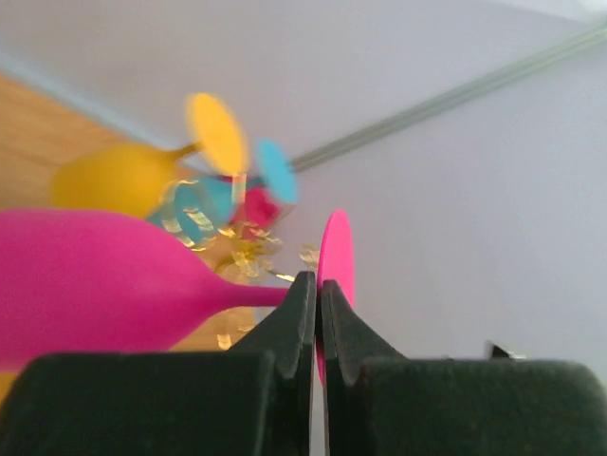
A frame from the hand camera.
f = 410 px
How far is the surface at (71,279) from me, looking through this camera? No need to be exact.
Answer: The depth of the surface at (71,279) is 7 in.
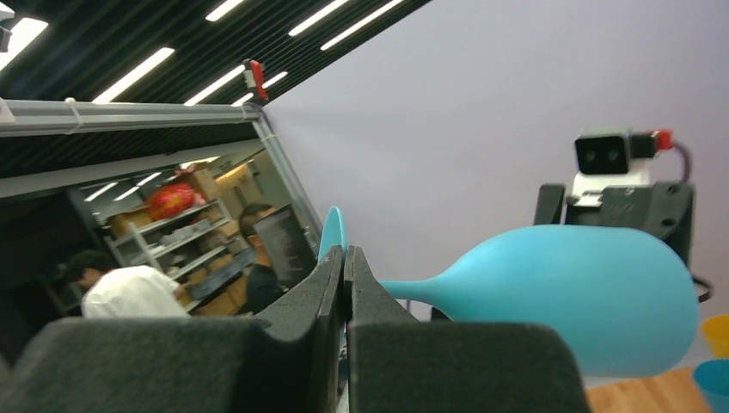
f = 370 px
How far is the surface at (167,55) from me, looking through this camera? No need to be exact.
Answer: The depth of the surface at (167,55) is 108 in.
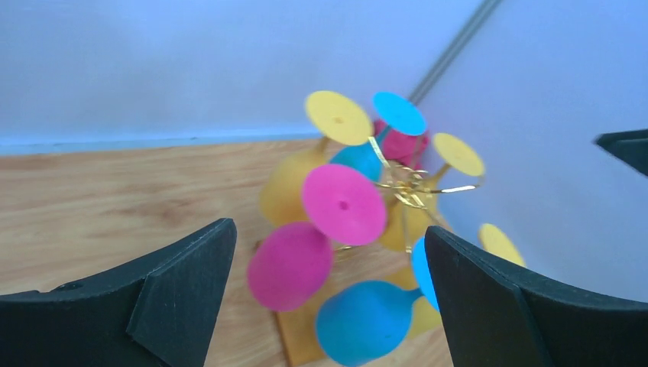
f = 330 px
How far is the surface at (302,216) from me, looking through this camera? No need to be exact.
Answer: The depth of the surface at (302,216) is 15 in.
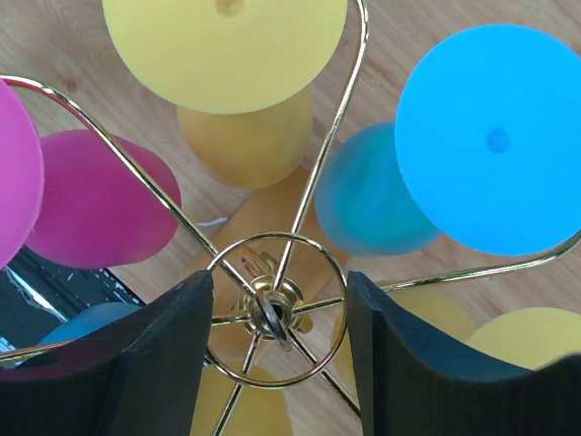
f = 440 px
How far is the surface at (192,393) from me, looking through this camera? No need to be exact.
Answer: The depth of the surface at (192,393) is 5 in.
